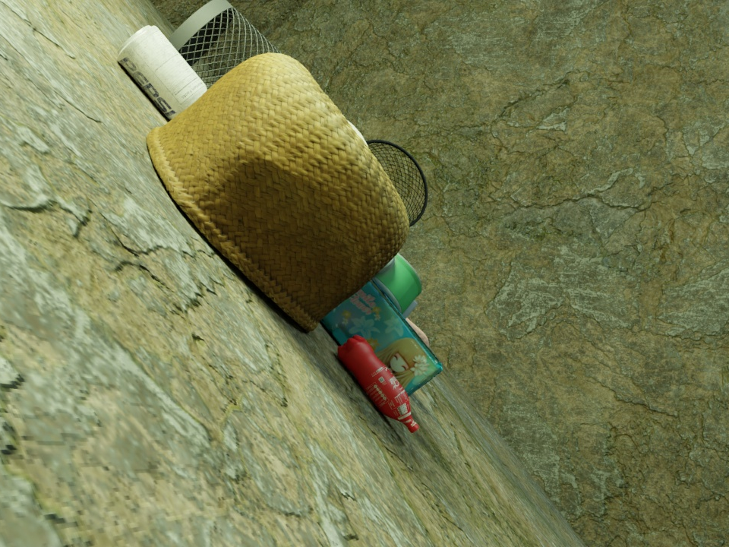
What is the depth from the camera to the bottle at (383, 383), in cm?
88.5
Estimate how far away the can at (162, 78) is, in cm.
105.7
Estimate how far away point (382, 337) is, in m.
0.956
